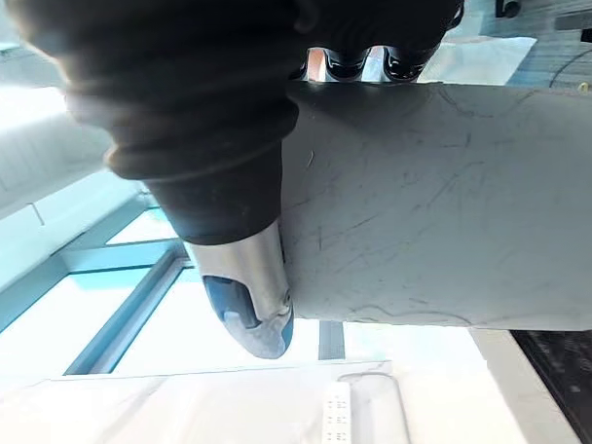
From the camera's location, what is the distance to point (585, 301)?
86 mm

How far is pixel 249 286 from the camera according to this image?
0.08 meters

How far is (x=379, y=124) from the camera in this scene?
0.08 meters

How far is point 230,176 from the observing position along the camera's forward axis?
61 mm

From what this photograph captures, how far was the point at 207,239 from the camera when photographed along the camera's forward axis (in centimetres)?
7.1

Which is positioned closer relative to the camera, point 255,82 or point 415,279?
point 255,82

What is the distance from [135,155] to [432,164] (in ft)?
0.24

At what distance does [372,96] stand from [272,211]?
4.5 centimetres

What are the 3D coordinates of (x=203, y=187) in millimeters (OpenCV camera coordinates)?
(-19, -7, 61)

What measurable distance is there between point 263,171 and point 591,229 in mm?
94

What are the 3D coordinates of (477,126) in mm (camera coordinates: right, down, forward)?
(51, -27, 83)

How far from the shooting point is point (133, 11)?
40mm

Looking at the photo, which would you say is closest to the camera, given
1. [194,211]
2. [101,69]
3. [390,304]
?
[101,69]

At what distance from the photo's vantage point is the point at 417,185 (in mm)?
83

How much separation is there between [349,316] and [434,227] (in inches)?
1.54

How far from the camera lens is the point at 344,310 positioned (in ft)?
0.31

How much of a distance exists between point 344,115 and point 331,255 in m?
0.04

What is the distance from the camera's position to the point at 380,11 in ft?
0.18

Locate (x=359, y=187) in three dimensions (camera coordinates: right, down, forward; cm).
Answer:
(1.8, -1.0, 8.3)

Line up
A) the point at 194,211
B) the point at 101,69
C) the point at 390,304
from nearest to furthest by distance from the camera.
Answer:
the point at 101,69
the point at 194,211
the point at 390,304

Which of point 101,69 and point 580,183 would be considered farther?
point 580,183
